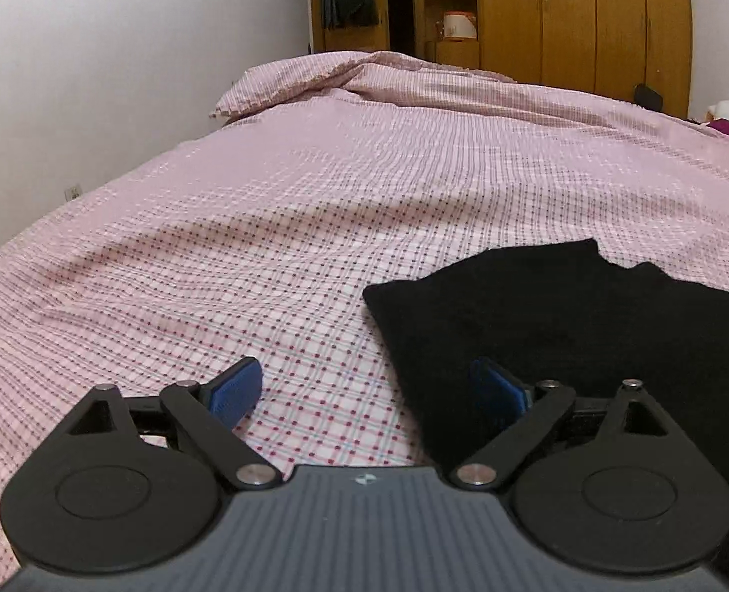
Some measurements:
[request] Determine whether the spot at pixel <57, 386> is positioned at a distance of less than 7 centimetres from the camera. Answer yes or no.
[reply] no
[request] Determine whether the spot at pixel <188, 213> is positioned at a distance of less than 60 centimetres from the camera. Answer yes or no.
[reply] yes
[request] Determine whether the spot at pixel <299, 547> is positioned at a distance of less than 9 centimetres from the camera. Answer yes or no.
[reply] yes
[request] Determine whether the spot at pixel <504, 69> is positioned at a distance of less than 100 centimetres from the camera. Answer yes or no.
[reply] no
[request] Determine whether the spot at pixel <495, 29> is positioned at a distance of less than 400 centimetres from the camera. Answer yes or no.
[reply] yes
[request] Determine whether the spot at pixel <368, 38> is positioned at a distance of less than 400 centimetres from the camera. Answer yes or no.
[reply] yes
